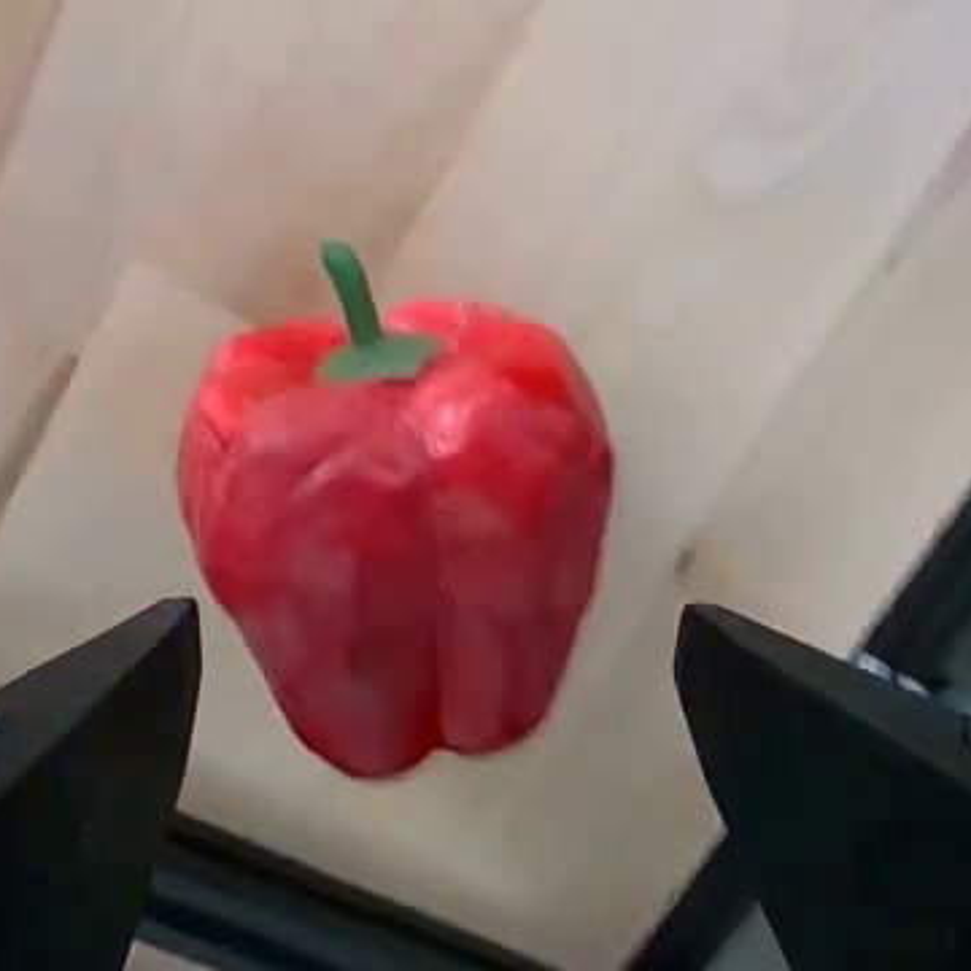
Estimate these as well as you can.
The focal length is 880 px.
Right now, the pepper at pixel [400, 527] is 2 cm from the gripper tips.
